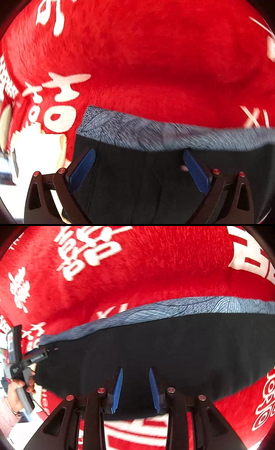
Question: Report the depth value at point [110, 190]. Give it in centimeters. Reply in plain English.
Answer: The z-distance from the camera to point [110, 190] is 10.5 centimeters.

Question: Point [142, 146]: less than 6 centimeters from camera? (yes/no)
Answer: no

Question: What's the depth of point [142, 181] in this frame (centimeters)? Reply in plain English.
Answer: Point [142, 181] sits 10.9 centimeters from the camera.

